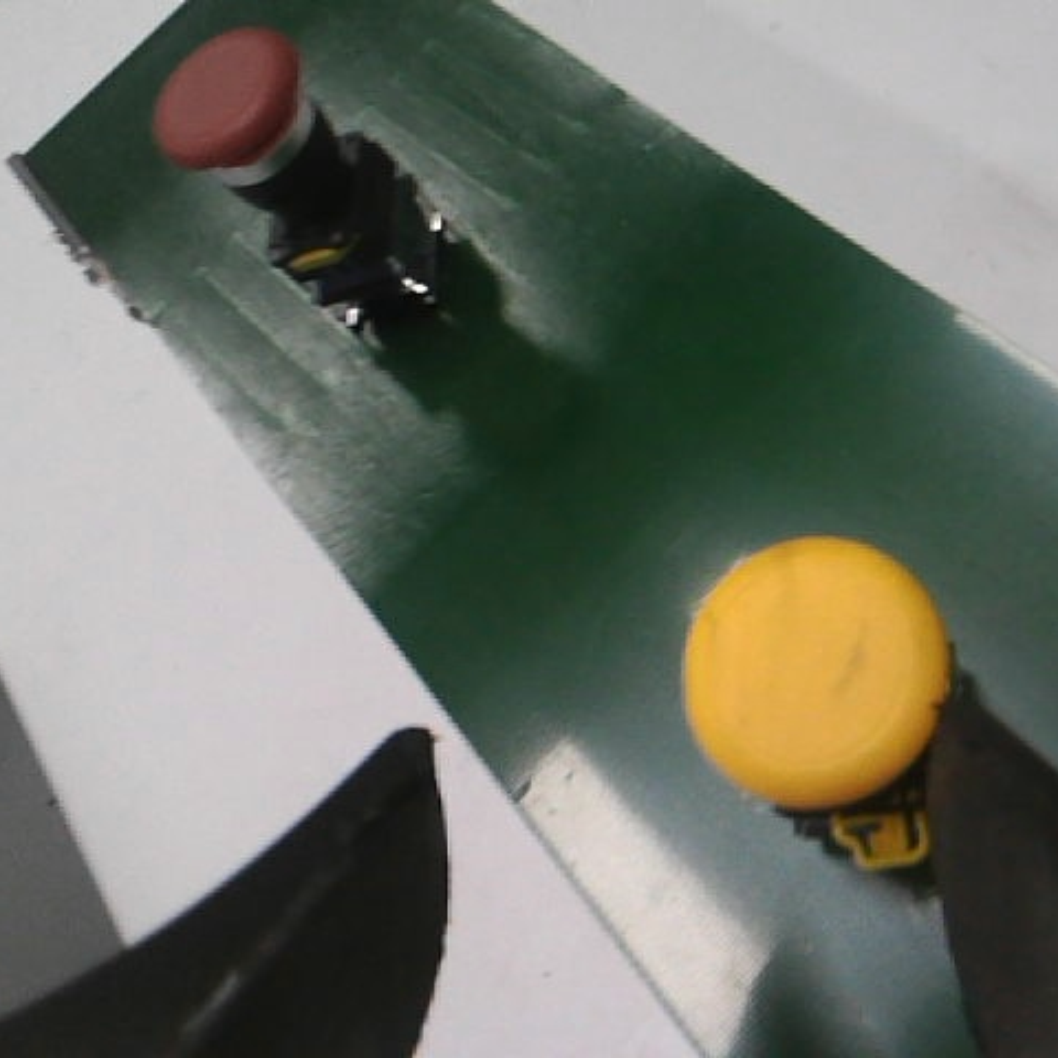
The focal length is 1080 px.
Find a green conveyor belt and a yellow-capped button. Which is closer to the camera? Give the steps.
Green conveyor belt: pixel (668, 380), depth ≈ 25.4 cm
Yellow-capped button: pixel (816, 649), depth ≈ 15.5 cm
Comparison: 15.5 < 25.4
Closer: yellow-capped button
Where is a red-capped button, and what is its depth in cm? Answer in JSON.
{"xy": [228, 104], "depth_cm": 24.1}
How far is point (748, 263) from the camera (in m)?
0.260
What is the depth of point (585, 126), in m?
0.294
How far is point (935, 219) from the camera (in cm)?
32.9
